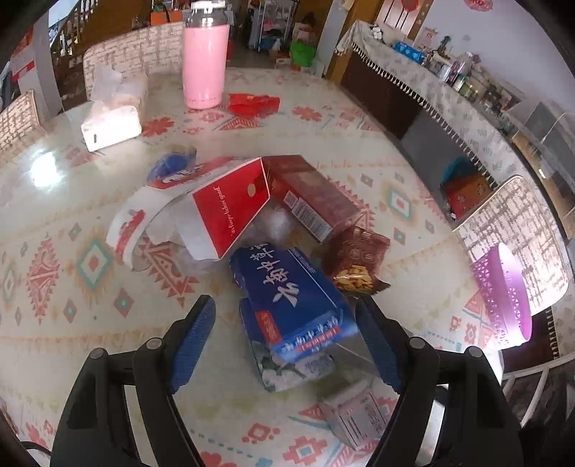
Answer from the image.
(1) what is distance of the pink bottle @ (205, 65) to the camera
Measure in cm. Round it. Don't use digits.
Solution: twenty-three centimetres
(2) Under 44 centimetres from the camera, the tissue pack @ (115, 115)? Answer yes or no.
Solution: yes
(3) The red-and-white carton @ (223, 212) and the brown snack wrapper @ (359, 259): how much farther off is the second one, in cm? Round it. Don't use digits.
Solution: four centimetres
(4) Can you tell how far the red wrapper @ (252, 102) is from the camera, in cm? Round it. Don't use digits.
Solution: twenty-nine centimetres
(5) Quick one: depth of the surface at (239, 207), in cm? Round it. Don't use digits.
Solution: fifteen centimetres
